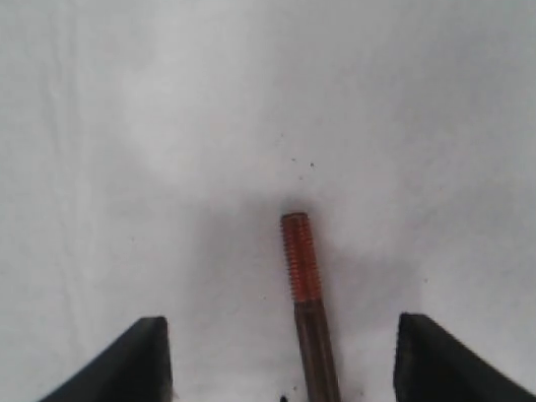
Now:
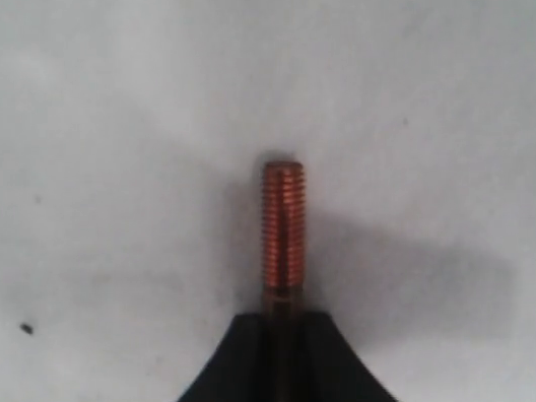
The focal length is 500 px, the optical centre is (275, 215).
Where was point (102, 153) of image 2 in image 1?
[212, 322]
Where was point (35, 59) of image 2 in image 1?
[179, 261]
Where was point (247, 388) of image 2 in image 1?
on the gripper
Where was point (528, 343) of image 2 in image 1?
out of view
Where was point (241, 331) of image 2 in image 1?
on the gripper
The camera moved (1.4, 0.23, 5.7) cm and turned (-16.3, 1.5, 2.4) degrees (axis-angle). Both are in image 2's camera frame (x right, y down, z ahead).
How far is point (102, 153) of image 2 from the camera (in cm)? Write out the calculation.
Match in image 1: (212, 322)
Lens distortion: small
Corrected for the turn = (212, 322) rotated by (16.3, -1.5, -2.4) degrees = (201, 181)
Shift in x = 201 - 102 = 99 px
Pixels from centre = 201 - 275 = -74 px
Depth = (focal length * move right - pixels from centre * move ahead) / shift = (500 * 1.4 - (-74) * 5.7) / 99 = (700 - (-421.8)) / 99 = 1121.8 / 99 = 11.3 cm
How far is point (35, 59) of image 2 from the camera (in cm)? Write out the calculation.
Match in image 1: (179, 261)
Lens distortion: small
Corrected for the turn = (179, 261) rotated by (16.3, -1.5, -2.4) degrees = (163, 122)
Shift in x = 163 - 35 = 128 px
Pixels from centre = 163 - 275 = -112 px
Depth = (focal length * move right - pixels from centre * move ahead) / shift = (500 * 1.4 - (-112) * 5.7) / 128 = (700 - (-638.4)) / 128 = 1338.4 / 128 = 10.5 cm
